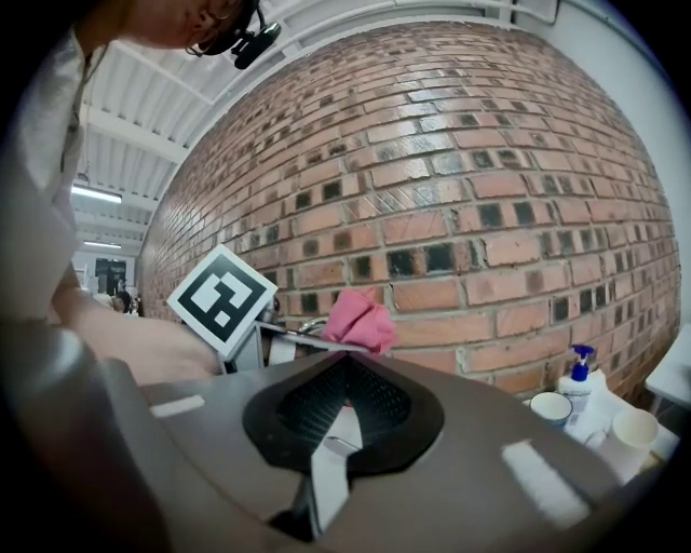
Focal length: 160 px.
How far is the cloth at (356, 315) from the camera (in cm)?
18.5
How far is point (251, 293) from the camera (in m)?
0.111
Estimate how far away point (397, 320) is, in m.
0.274
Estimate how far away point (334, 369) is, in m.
0.090
